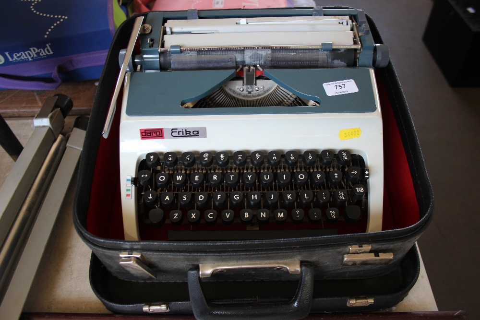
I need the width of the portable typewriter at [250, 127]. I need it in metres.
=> 0.308
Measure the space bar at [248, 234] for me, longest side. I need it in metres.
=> 0.184
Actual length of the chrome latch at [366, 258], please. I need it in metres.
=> 0.049
